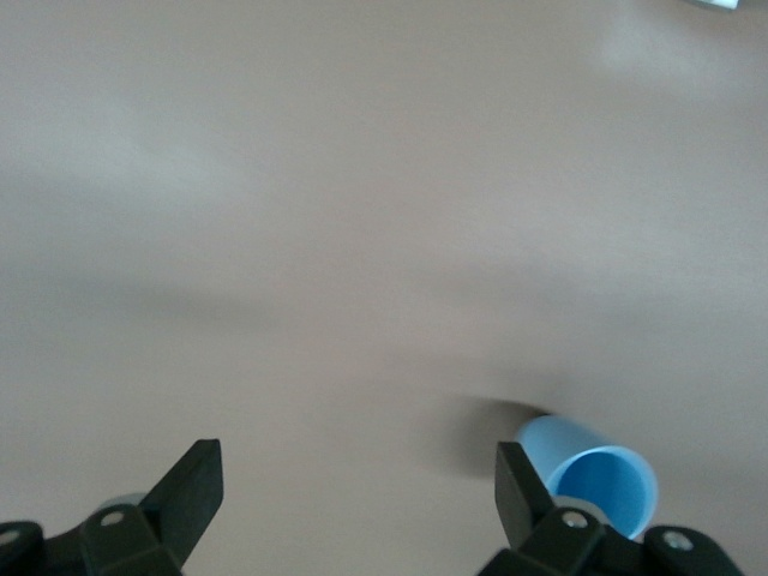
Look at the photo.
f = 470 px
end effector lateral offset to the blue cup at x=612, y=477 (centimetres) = 18.7 right
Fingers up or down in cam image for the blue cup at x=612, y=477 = down
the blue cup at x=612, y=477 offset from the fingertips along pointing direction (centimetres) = 19.2
